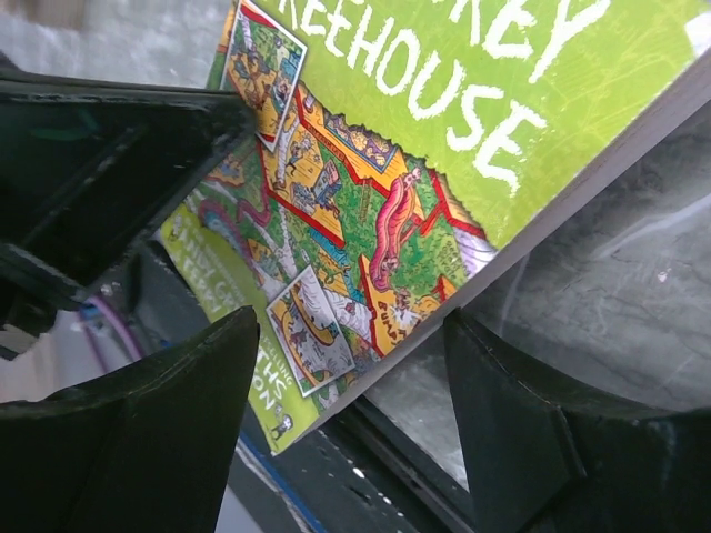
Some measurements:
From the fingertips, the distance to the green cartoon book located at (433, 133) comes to 0.070 m.
